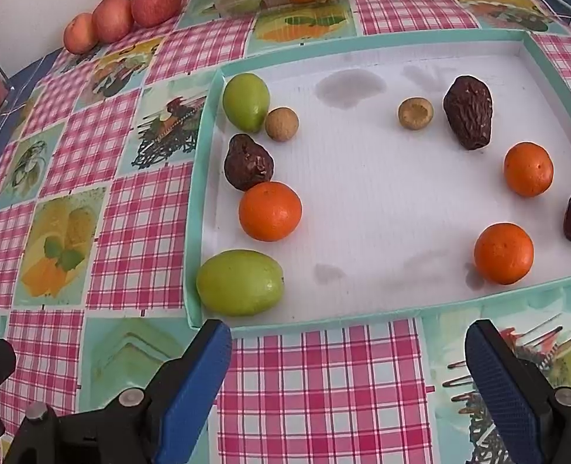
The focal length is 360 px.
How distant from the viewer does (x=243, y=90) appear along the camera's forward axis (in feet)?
0.867

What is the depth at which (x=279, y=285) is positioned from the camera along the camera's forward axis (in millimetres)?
199

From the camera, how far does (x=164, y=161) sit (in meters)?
0.300

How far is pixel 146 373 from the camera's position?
21.6cm

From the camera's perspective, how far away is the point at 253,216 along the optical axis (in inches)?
8.40

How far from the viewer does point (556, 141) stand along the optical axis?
0.213m

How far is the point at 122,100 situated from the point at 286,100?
0.207 metres

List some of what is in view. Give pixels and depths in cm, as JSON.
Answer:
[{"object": "counter", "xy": [324, 413], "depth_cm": 18.0}]

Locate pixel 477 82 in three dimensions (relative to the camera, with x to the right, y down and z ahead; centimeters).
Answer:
(13.4, -10.9, 21.5)

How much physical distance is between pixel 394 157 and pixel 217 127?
5.66 inches

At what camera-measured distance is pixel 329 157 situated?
0.253 meters

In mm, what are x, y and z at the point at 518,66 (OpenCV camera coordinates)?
(206, -154, 252)

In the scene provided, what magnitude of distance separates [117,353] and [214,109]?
0.672 ft

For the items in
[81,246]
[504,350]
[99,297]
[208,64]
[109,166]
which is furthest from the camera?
[208,64]

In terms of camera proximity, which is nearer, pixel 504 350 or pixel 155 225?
pixel 504 350

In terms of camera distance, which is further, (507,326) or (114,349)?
(114,349)

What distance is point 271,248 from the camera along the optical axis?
23.3 centimetres

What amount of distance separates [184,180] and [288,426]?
19.8 centimetres
